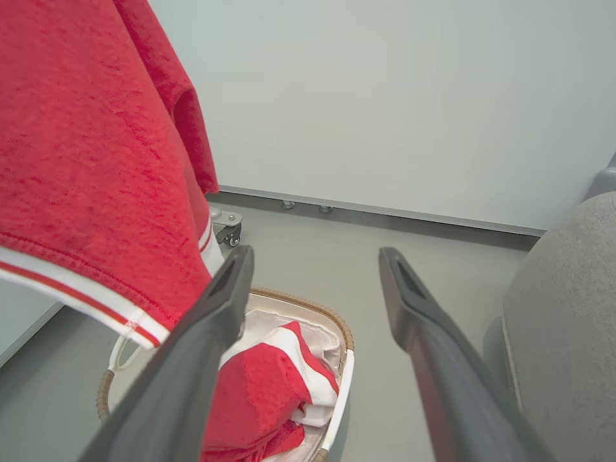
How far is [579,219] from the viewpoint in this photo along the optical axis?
354mm

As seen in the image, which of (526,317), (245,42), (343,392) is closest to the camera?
(343,392)

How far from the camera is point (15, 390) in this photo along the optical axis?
19.64 inches

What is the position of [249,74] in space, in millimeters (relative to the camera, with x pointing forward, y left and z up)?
(643, 121, 324)

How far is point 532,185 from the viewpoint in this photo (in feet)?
2.01

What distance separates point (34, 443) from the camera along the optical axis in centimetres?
43.5

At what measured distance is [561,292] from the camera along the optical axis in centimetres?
33.0

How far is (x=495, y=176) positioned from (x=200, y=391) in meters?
0.70

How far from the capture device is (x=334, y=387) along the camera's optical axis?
0.36 m

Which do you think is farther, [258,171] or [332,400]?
[258,171]

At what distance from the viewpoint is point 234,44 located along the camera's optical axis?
61.3cm

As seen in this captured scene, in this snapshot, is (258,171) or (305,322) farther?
(258,171)

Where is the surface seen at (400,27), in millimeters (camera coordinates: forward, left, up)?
(516, -154, 339)

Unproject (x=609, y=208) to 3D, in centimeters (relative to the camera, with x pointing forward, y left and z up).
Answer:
(32.9, -32.3, 2.4)

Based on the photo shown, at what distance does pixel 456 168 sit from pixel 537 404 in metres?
0.44

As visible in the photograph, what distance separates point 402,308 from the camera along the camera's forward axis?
8.3cm

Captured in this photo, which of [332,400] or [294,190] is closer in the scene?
[332,400]

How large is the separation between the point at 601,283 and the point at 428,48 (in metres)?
0.43

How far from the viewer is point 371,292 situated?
655 mm

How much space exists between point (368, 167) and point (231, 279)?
641 mm

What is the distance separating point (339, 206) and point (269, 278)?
25.0 centimetres

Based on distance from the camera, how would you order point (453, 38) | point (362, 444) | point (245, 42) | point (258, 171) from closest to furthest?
point (362, 444)
point (453, 38)
point (245, 42)
point (258, 171)

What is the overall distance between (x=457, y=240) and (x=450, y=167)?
0.21 metres
